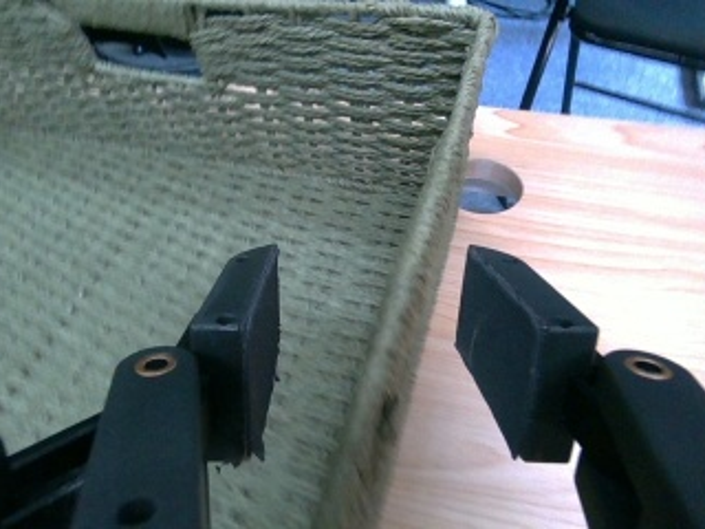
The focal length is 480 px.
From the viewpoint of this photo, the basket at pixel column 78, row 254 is 27.1 cm away.
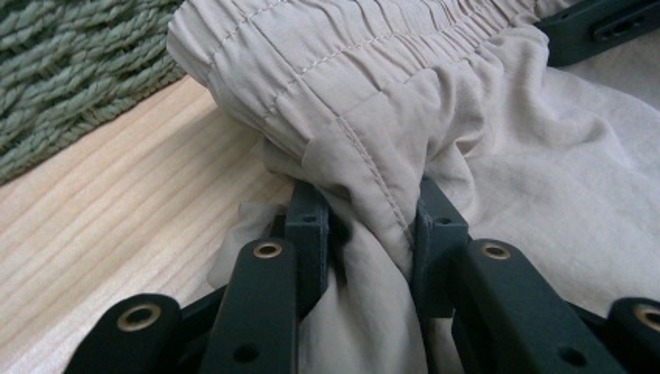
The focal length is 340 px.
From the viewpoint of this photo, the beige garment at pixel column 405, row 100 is 8.7 cm away.
